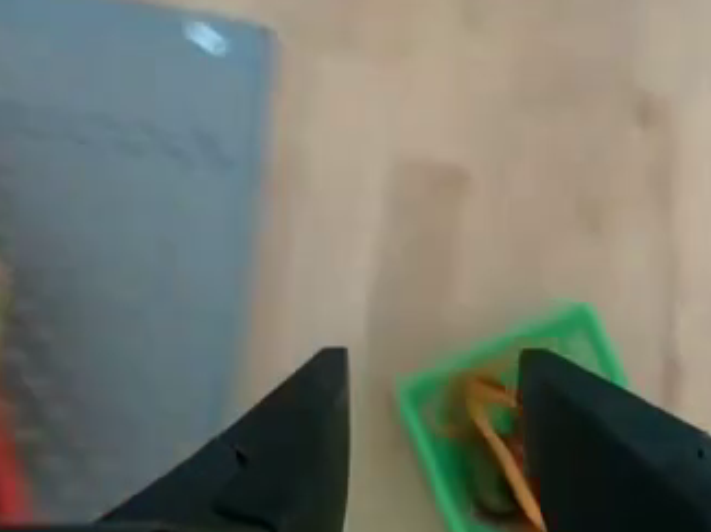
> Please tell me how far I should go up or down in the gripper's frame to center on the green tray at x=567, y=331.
13.2 cm down
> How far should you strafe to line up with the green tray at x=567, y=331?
10.3 cm to the right
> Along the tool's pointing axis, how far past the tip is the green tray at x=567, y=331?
27.6 cm
